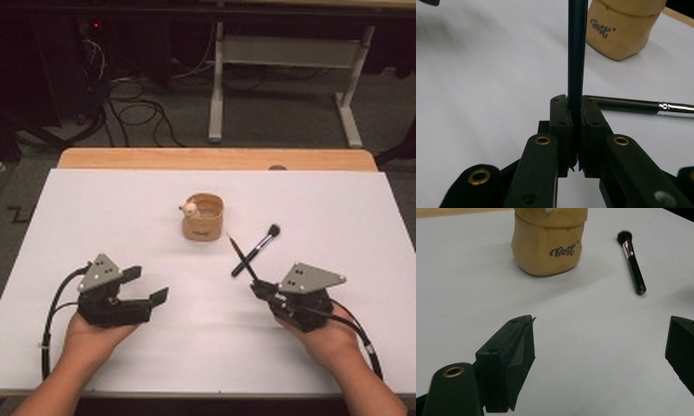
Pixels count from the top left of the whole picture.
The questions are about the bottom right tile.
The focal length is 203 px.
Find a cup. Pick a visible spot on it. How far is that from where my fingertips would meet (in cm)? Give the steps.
Where the fingertips would meet: pixel (598, 333), depth ≈ 11.4 cm
Cup: pixel (549, 245), depth ≈ 21.0 cm
Ahead = object depth - fingertip depth = 21.0 - 11.4 = 9.6 cm
Right of the fingertips ≈ -4.2 cm
Down from the fingertips ≈ -8.5 cm
Total distance = √(ahead² + right² + down²) = √(9.6² + (-4.2)² + (-8.5)²) = 13.5 cm
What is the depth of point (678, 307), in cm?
24.2
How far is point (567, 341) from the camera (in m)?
0.180
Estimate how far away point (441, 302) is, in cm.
18.7
